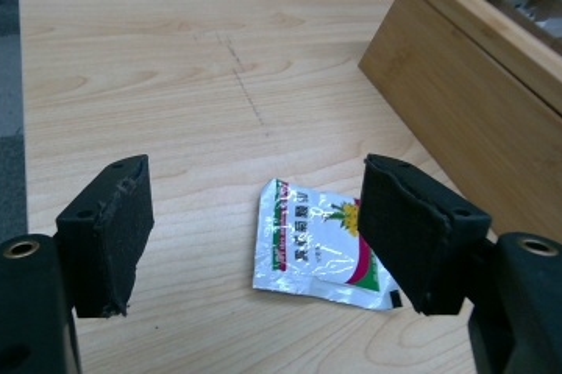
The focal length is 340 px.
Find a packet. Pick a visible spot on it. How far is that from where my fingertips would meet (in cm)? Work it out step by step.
Where the fingertips would meet: pixel (264, 193), depth ≈ 11.2 cm
Packet: pixel (317, 261), depth ≈ 18.3 cm
Forward = object depth - fingertip depth = 18.3 - 11.2 = 7.1 cm
Right of the fingertips ≈ 3.5 cm
Down from the fingertips ≈ 3.8 cm
Distance = √(forward² + right² + down²) = √(7.1² + 3.5² + 3.8²) = 8.8 cm
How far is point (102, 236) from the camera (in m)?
0.072
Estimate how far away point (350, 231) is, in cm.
19.4
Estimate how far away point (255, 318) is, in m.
0.169
